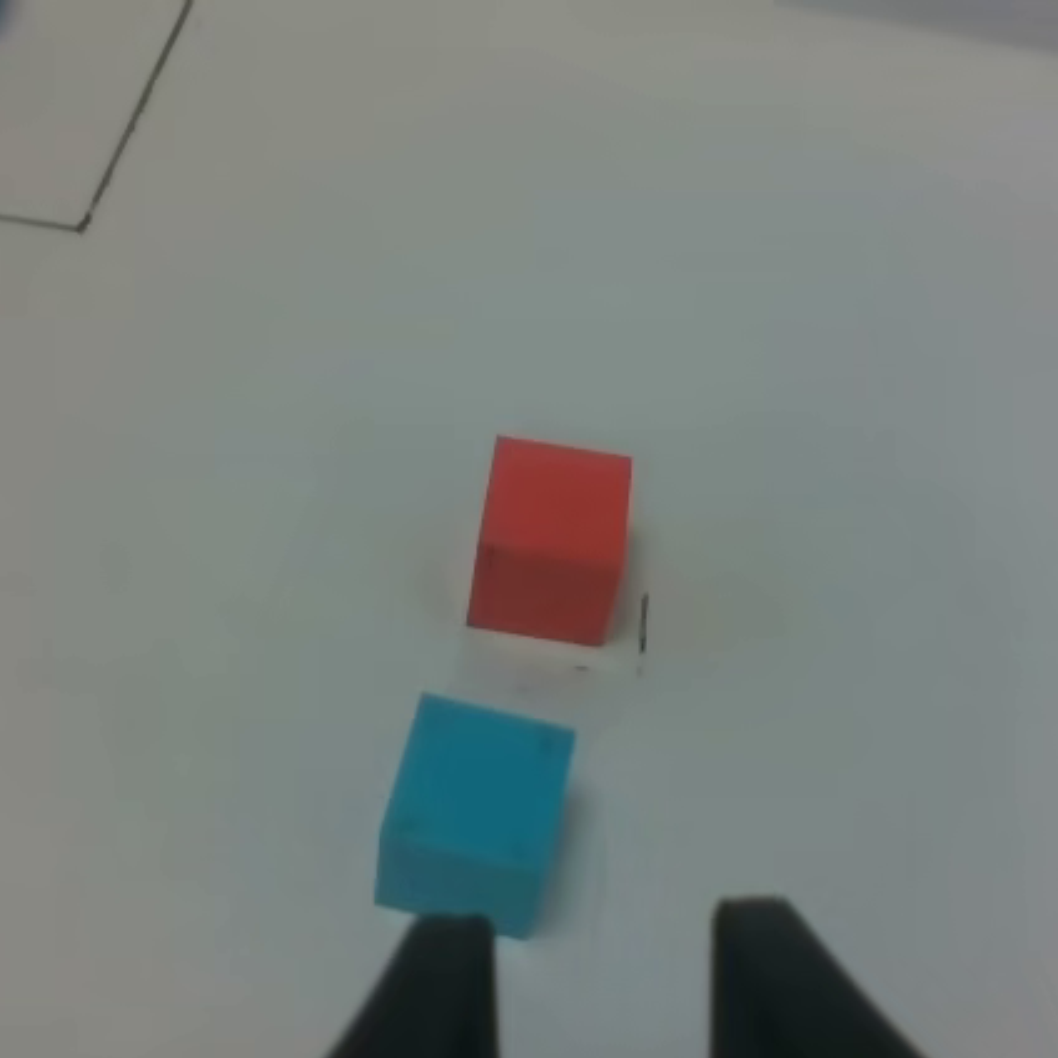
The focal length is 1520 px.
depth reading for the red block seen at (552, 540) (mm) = 406
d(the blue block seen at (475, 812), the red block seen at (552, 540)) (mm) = 84
